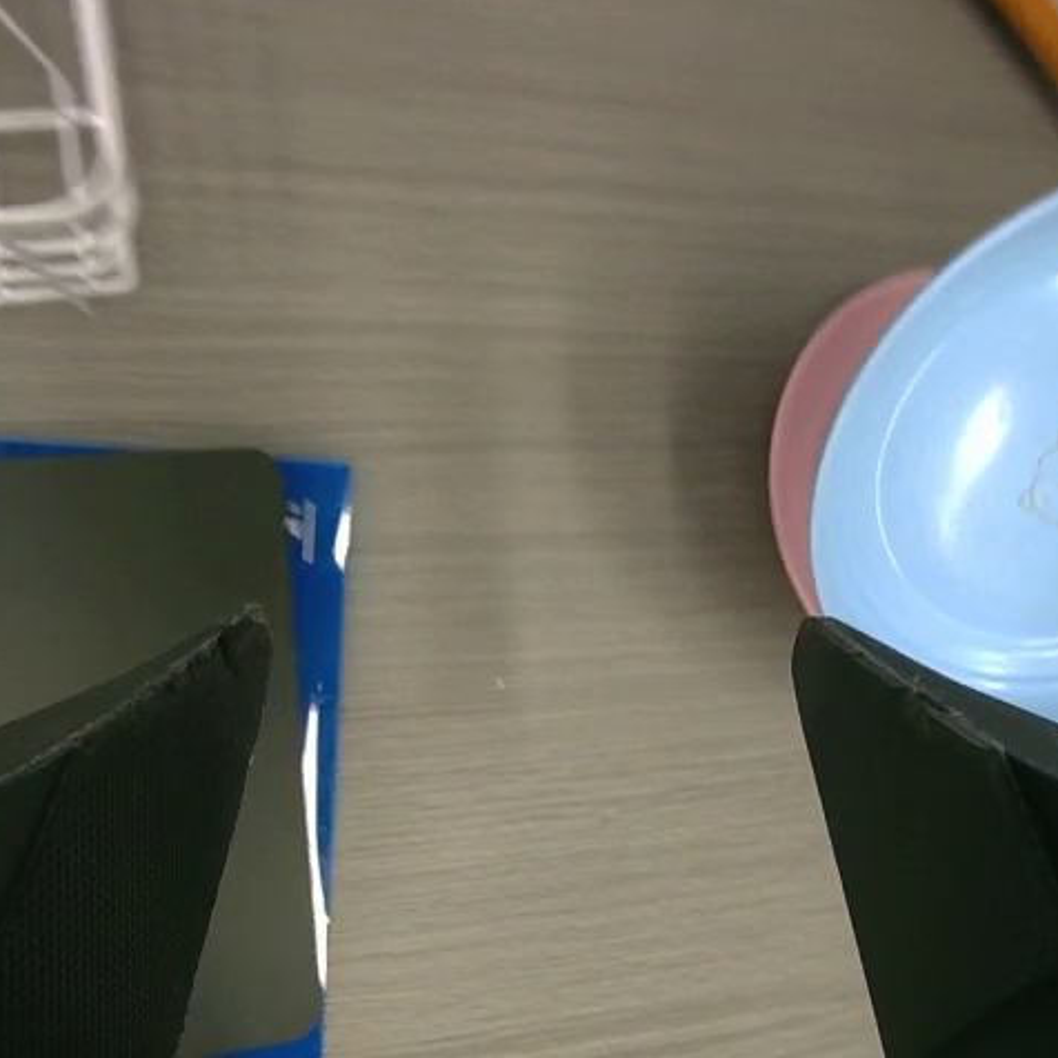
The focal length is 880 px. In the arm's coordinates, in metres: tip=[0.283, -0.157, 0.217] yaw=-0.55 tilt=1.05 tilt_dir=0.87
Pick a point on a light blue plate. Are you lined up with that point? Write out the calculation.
Light blue plate: pixel (1043, 478)
Spot straight below the gripper: (417, 650)
Error right in the picture ≈ 0.194 m
Error up in the picture ≈ 0.055 m
Picture right, in the arm's axes = (cos(yaw), sin(yaw)) = (cos(-0.55), sin(-0.55)) = (0.853, -0.523)
Picture up, in the arm's axes = (-sin(yaw), cos(yaw)) = (0.523, 0.853)
Move = error right × picture right + error up × picture up = 0.194 × (0.853, -0.523) + 0.055 × (0.523, 0.853) = (0.194, -0.055) m
Target = tip + move = (0.283, -0.157) + (0.194, -0.055) = (0.477, -0.212) m
Distance to move = √(0.194² + (-0.055)²) = 0.202 m
Lined up (within 0.02 m)? 0.202 ≥ 0.02, so no
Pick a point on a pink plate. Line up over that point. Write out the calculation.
Pink plate: pixel (827, 367)
Spot straight below the gripper: (417, 650)
Error right in the picture ≈ 0.179 m
Error up in the picture ≈ 0.126 m
Picture right, in the arm's axes = (cos(yaw), sin(yaw)) = (cos(-0.55), sin(-0.55)) = (0.853, -0.523)
Picture up, in the arm's axes = (-sin(yaw), cos(yaw)) = (0.523, 0.853)
Move = error right × picture right + error up × picture up = 0.179 × (0.853, -0.523) + 0.126 × (0.523, 0.853) = (0.219, 0.014) m
Target = tip + move = (0.283, -0.157) + (0.219, 0.014) = (0.502, -0.143) m
Distance to move = √(0.219² + 0.014²) = 0.219 m
Lined up already (within 0.02 m)? 0.219 ≥ 0.02, so no
